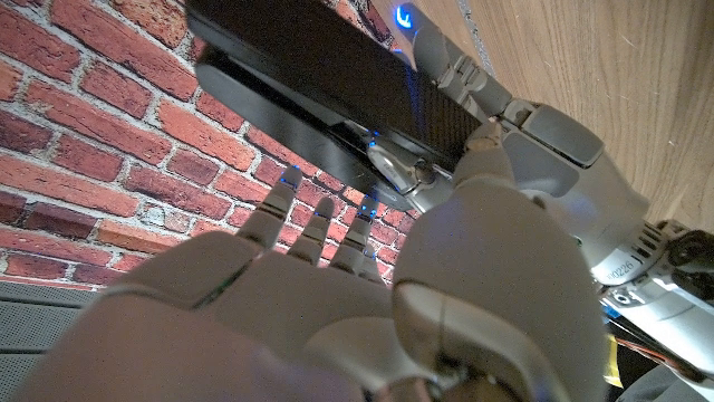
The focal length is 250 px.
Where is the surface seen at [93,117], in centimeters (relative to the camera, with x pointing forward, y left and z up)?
(42.3, 45.7, 14.4)

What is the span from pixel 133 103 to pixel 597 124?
0.712 m

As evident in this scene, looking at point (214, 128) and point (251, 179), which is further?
point (251, 179)

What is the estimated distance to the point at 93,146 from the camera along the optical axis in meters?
0.442

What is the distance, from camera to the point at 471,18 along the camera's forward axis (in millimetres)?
332

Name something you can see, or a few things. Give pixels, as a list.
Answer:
- black stapler (322, 83)

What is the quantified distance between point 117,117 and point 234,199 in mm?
242

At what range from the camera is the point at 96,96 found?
0.412 meters

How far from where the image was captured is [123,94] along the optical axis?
1.390 feet

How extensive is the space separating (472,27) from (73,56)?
1.947 feet

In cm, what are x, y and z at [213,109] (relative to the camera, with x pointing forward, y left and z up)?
(48.9, 29.2, 18.1)

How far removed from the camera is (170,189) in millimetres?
531

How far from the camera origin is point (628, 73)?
0.233 metres

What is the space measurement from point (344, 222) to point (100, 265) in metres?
0.578

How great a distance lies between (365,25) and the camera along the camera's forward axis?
0.528 meters

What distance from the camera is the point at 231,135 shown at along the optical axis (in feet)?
1.728

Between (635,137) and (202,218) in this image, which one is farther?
(202,218)

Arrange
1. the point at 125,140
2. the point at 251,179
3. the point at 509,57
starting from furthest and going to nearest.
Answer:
the point at 251,179, the point at 125,140, the point at 509,57
